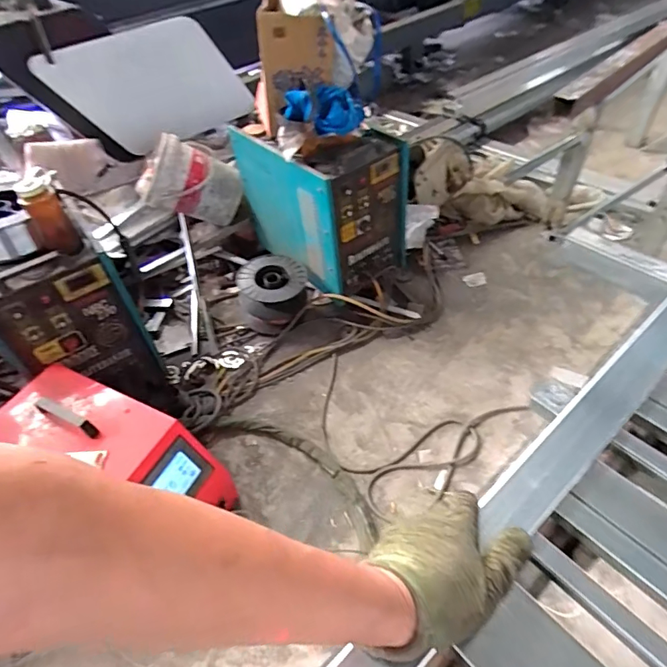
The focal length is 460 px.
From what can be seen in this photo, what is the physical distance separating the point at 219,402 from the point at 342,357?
477 millimetres

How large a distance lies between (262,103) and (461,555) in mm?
1739

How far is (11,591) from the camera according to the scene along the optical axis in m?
0.199

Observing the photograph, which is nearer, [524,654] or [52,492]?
[52,492]

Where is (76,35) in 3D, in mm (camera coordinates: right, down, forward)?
(-965, -1120, 1731)

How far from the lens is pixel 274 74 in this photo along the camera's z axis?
1.469 metres

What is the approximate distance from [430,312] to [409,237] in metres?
0.381

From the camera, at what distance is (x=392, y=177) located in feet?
5.355

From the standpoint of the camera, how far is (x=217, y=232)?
2110mm

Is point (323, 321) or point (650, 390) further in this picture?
point (323, 321)

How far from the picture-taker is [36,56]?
182.3 centimetres

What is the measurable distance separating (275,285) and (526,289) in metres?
1.024

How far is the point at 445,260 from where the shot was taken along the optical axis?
207.8cm

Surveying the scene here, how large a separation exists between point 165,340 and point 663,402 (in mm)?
1690

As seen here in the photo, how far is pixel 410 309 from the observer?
185.8 centimetres

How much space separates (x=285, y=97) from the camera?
142.1 centimetres

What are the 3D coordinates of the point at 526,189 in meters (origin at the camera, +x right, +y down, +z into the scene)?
(0.895, -0.670, 2.141)

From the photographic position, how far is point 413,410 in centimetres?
156.3

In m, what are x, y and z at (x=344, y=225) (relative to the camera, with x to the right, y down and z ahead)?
(0.038, -0.380, 1.614)

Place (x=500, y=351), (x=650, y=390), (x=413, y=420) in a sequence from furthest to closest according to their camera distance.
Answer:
1. (x=500, y=351)
2. (x=413, y=420)
3. (x=650, y=390)

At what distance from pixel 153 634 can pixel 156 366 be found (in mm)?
1496

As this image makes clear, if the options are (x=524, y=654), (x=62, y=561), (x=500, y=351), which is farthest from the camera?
(x=500, y=351)

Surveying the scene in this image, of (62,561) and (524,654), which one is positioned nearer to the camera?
(62,561)
